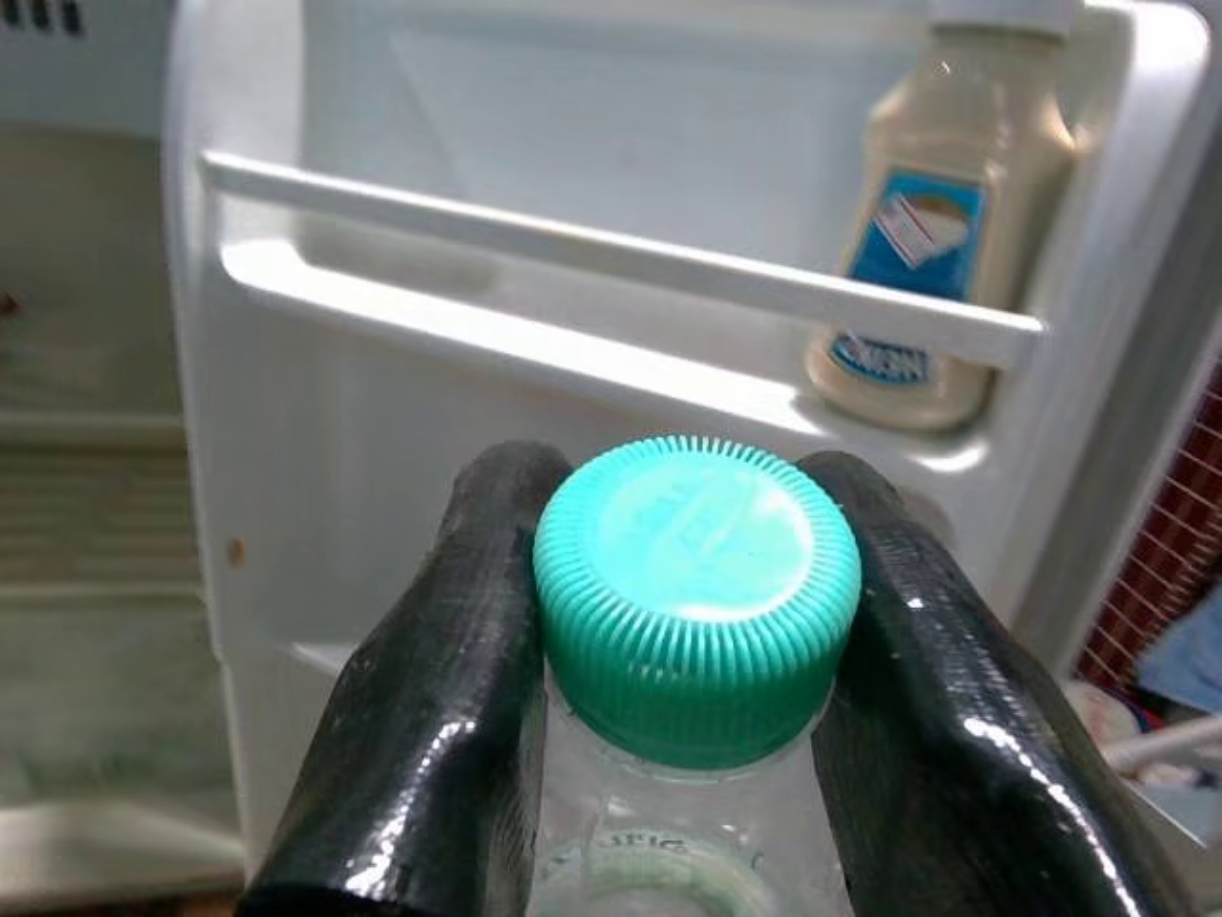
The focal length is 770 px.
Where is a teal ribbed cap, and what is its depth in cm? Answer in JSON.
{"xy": [697, 568], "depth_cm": 6.8}
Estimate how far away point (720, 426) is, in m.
0.259
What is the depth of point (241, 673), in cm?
44.4
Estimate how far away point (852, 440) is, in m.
0.241
